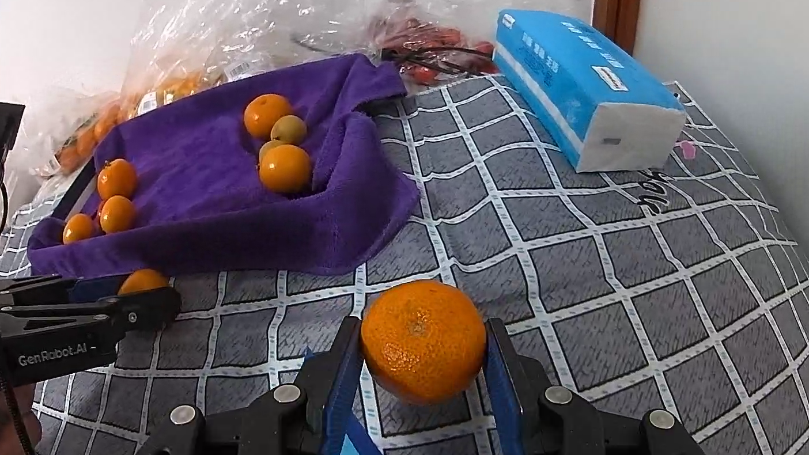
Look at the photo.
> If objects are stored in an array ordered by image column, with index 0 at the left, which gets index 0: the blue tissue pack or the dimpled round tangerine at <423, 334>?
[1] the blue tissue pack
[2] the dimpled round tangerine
2
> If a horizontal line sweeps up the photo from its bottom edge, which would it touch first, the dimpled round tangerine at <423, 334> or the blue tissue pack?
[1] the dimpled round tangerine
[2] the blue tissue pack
1
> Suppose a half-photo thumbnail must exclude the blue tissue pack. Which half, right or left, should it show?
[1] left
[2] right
1
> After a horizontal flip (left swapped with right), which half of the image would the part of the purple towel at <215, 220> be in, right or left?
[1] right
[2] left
1
